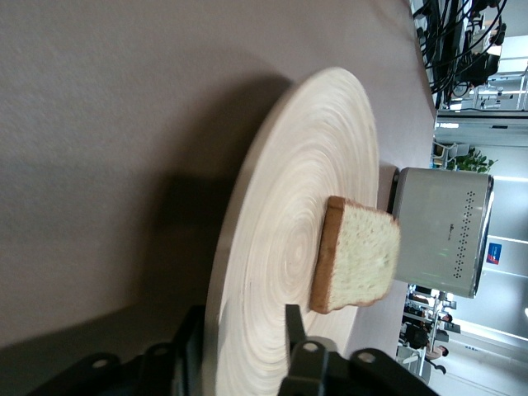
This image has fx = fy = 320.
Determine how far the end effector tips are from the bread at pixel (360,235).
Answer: around 0.189 m
